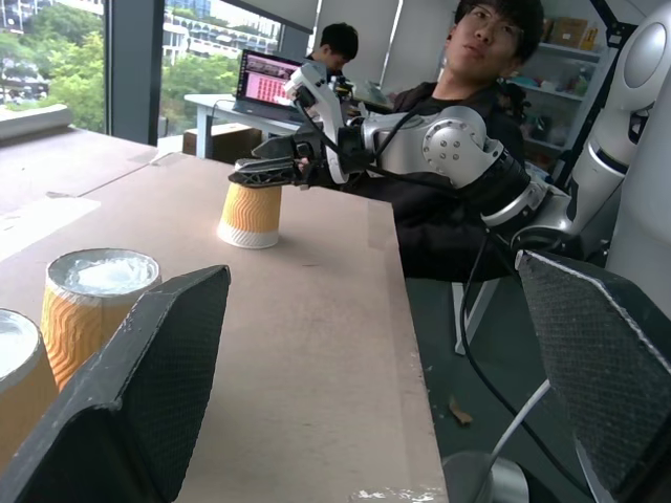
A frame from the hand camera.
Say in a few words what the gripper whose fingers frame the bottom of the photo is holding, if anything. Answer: Nothing
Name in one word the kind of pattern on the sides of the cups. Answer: Wavy
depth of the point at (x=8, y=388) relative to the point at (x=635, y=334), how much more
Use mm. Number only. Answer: 86
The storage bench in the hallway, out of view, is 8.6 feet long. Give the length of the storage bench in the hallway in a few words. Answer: 8.6 feet
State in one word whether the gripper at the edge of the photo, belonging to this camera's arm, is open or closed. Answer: Open
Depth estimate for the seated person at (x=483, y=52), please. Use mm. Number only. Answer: 899
